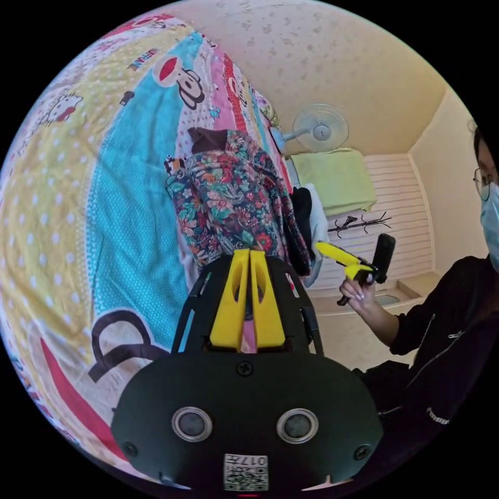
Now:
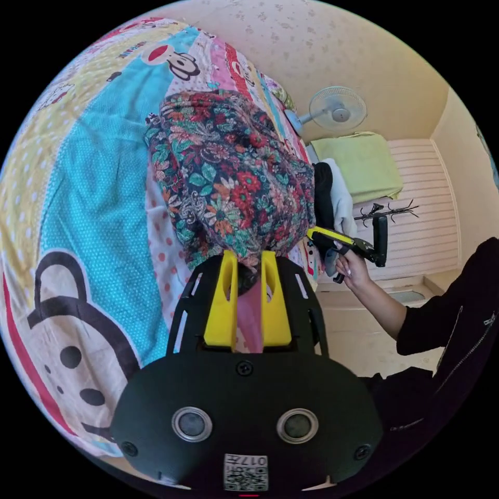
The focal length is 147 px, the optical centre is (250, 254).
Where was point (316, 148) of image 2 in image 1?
[295, 163]
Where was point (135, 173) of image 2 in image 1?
[169, 229]
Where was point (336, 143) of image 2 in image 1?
[315, 159]
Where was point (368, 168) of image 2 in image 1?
[343, 183]
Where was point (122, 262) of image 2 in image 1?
[174, 308]
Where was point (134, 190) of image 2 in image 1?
[170, 245]
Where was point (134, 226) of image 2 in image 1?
[176, 278]
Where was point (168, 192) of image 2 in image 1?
[197, 247]
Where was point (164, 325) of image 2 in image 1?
hidden
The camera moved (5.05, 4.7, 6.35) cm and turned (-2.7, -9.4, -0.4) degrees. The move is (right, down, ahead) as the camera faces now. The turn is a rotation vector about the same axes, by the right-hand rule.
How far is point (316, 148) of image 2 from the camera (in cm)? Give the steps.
In image 1: (295, 163)
Lens distortion: too large to triangulate
Estimated depth ~ 149.0 cm
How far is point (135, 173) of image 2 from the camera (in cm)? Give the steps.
In image 1: (169, 229)
Lens distortion: too large to triangulate
Estimated depth ~ 11.4 cm
